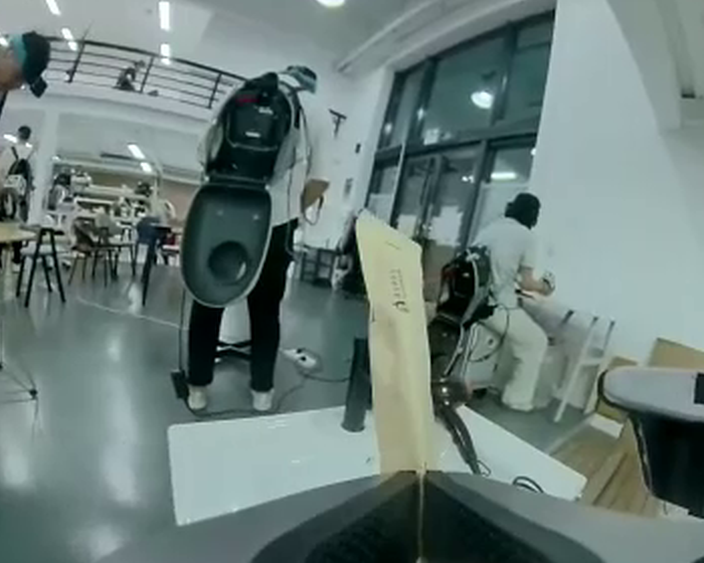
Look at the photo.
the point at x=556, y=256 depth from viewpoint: 2.333 m.
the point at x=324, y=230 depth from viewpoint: 6.319 m.
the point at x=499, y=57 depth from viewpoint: 3.585 m.
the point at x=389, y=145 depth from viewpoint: 5.651 m.
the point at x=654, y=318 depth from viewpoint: 1.559 m.
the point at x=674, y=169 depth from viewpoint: 1.500 m.
